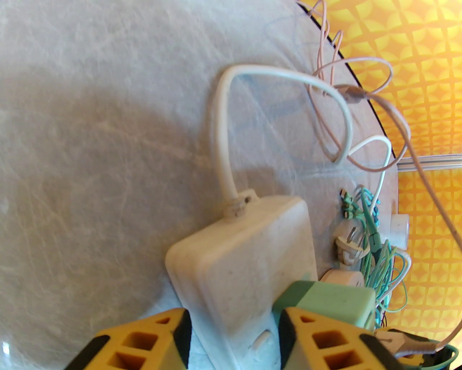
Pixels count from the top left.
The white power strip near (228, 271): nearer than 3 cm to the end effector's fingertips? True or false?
True
